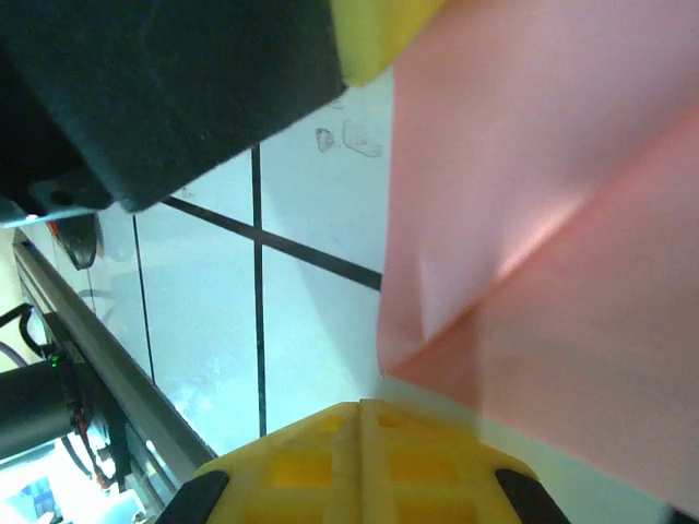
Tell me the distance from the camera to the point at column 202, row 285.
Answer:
About 6 inches from the camera.
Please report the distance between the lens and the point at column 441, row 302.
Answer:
Depth: 3 inches.
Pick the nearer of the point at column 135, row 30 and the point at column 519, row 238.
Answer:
The point at column 135, row 30 is closest.
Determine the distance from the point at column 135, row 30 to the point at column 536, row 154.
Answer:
They're about 2 inches apart.
